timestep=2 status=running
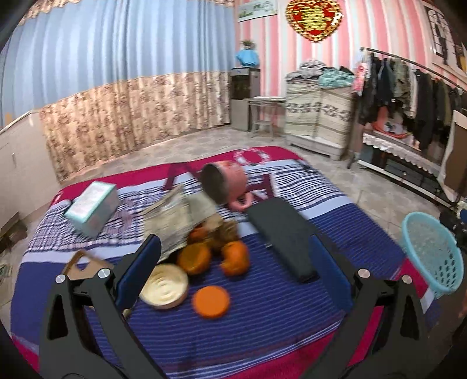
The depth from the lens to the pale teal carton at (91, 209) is 240mm.
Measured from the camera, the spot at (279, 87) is 2318mm away.
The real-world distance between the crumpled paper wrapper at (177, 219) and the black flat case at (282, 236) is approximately 144mm.
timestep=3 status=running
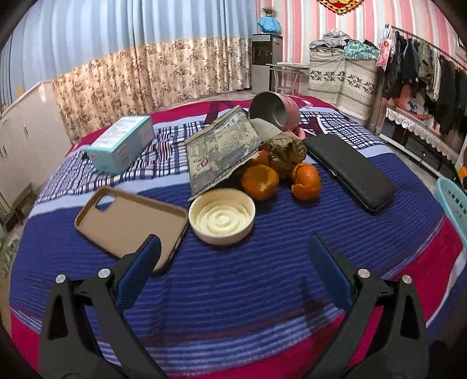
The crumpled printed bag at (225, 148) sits 194mm from the camera.
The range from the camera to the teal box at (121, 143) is 215mm.
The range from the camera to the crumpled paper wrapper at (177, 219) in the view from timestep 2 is 223mm.
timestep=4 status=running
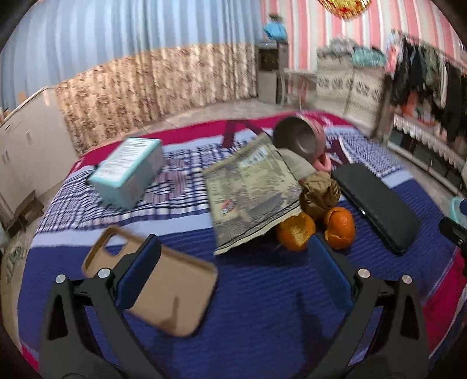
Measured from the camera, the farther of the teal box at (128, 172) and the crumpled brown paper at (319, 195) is the teal box.
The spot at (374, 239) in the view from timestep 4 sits 153mm from the camera.
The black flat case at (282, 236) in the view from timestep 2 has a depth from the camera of 243mm.
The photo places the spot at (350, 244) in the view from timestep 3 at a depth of 139mm.
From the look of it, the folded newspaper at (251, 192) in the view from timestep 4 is 172mm from the camera.
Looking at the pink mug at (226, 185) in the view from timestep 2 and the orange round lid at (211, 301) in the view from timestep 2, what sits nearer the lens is the orange round lid.
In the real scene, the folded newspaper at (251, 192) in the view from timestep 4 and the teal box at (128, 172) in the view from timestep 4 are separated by 152mm, point to point.
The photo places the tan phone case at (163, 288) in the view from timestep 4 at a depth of 135mm.
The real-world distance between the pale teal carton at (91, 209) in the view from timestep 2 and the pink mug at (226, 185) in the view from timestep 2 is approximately 243mm.
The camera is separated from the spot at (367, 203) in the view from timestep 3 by 165mm.
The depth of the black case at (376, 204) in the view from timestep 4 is 175mm.
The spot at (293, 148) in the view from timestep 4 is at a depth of 252mm.
